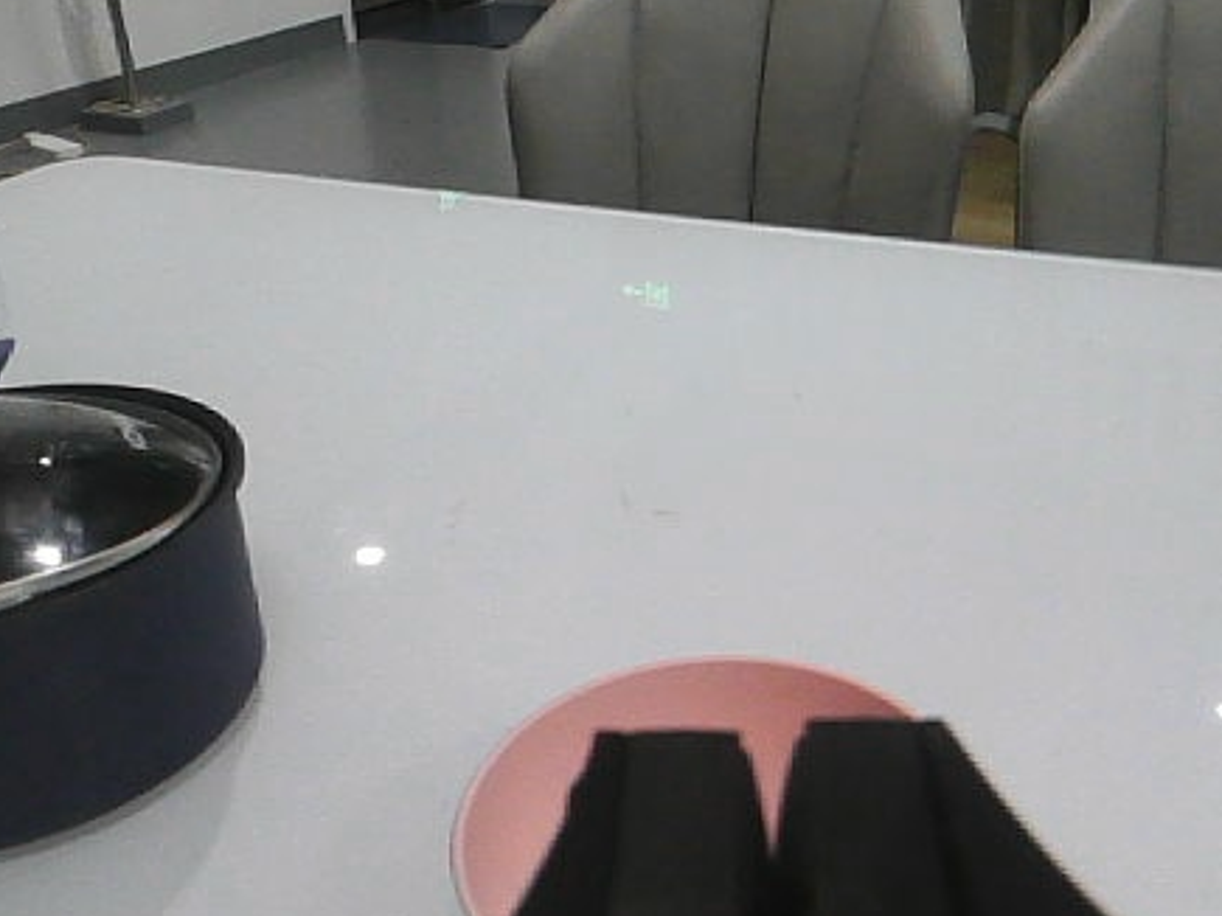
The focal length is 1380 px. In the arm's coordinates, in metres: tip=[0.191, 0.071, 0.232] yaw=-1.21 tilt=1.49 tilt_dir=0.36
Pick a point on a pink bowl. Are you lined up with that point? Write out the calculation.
Pink bowl: pixel (512, 807)
Going straight down, the gripper lands at: (775, 830)
Offset right in the image ~ -0.076 m
Offset up in the image ~ 0.212 m
Image right, in the arm's axes = (cos(yaw), sin(yaw)) = (cos(-1.21), sin(-1.21)) = (0.353, -0.936)
Image up, in the arm's axes = (-sin(yaw), cos(yaw)) = (0.936, 0.353)
Move = offset right * image right + offset up * image up = -0.076 * (0.353, -0.936) + 0.212 * (0.936, 0.353) = (0.172, 0.146) m
Goal = tip + move = (0.191, 0.071) + (0.172, 0.146) = (0.363, 0.217) m
Length of the move = sqrt(0.172**2 + 0.146**2) = 0.226 m
Lined up (within 0.02 m)? 0.226 >= 0.02, so no
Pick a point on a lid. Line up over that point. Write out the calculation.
Lid: pixel (68, 484)
Going straight down, the gripper lands at: (775, 830)
Offset right in the image ~ -0.220 m
Offset up in the image ~ 0.298 m
Image right, in the arm's axes = (cos(yaw), sin(yaw)) = (cos(-1.21), sin(-1.21)) = (0.353, -0.936)
Image up, in the arm's axes = (-sin(yaw), cos(yaw)) = (0.936, 0.353)
Move = offset right * image right + offset up * image up = -0.220 * (0.353, -0.936) + 0.298 * (0.936, 0.353) = (0.201, 0.311) m
Goal = tip + move = (0.191, 0.071) + (0.201, 0.311) = (0.392, 0.382) m
Length of the move = sqrt(0.201**2 + 0.311**2) = 0.370 m
Lined up before moving (within 0.02 m)? 0.370 >= 0.02, so no
